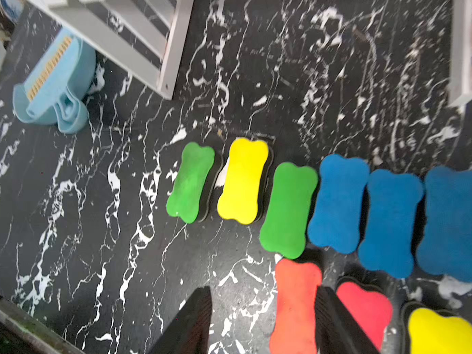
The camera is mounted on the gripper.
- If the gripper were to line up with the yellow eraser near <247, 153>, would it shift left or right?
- Left
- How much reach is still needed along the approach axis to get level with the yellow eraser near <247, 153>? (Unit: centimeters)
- 13.4 cm
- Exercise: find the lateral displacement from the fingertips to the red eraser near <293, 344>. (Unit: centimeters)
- 2.2 cm to the right
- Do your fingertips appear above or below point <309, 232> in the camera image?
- Below
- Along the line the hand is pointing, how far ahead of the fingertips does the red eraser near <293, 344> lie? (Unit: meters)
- 0.039 m
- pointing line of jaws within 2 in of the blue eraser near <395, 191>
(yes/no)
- No
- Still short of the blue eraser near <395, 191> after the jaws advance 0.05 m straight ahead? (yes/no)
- Yes
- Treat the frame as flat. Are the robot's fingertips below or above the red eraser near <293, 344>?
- Above
